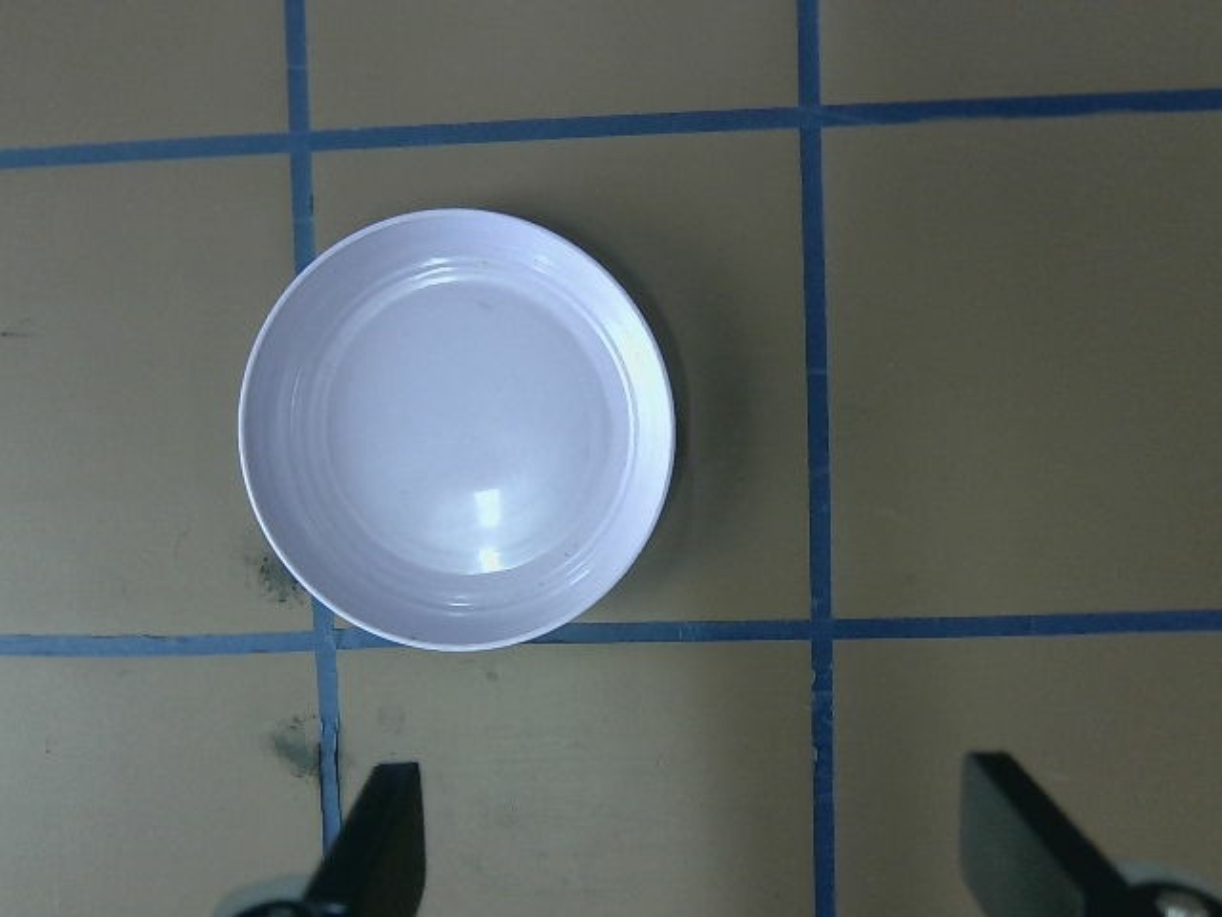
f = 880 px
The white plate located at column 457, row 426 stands 3 cm high.
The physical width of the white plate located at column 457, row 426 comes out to 20 cm.
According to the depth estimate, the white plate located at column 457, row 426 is 42 cm from the camera.
